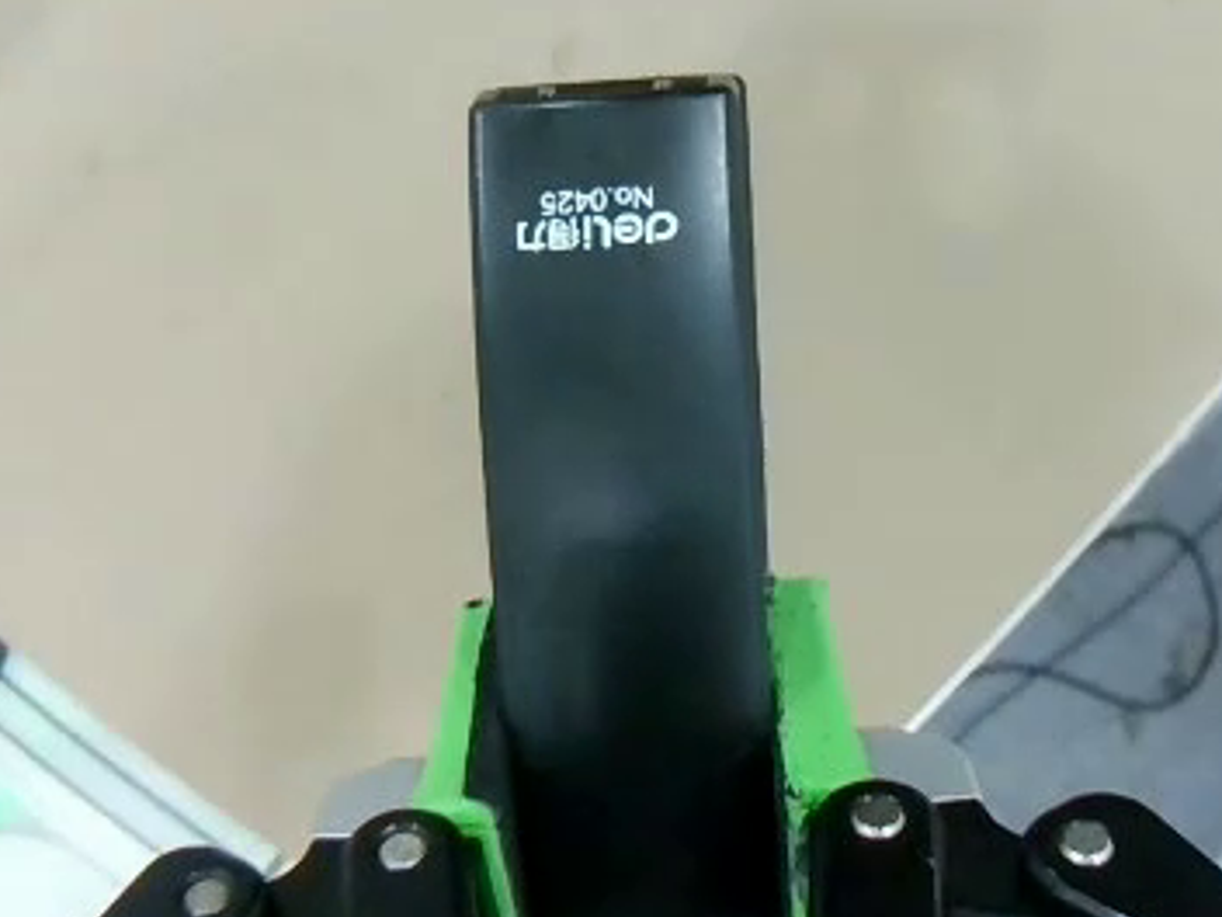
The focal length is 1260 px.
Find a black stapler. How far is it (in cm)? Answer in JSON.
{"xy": [616, 519], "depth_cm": 12.8}
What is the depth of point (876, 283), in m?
0.38
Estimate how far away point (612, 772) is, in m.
0.13
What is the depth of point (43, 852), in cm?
54.7
